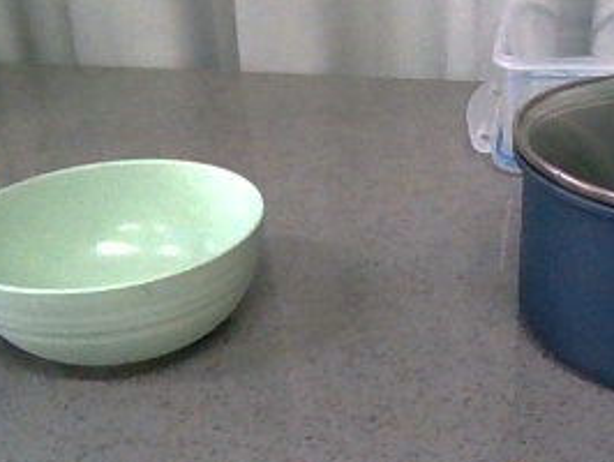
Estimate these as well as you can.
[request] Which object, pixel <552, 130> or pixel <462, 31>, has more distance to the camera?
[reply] pixel <462, 31>
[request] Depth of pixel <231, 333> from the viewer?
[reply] 44.0 cm
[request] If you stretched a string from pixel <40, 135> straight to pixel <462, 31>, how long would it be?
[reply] 33.8 cm
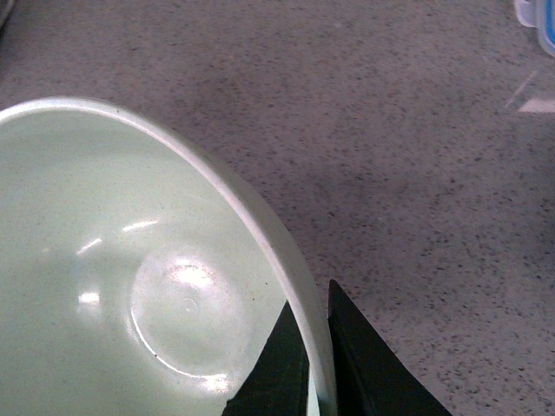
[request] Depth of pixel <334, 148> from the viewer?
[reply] 24.3 cm
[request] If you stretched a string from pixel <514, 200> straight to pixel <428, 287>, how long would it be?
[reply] 7.6 cm
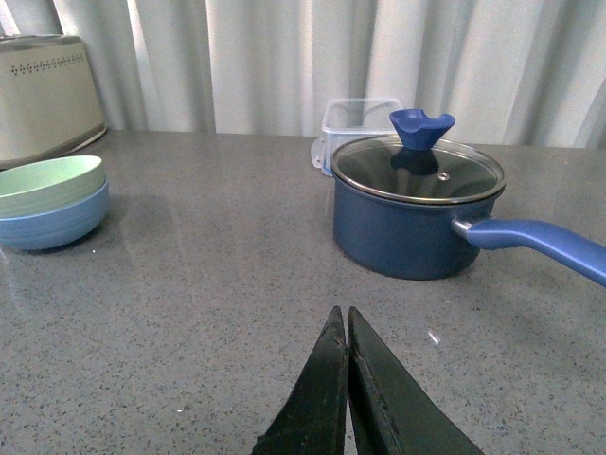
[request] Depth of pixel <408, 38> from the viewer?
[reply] 64.1 cm
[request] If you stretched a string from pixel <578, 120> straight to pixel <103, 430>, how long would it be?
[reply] 84.7 cm
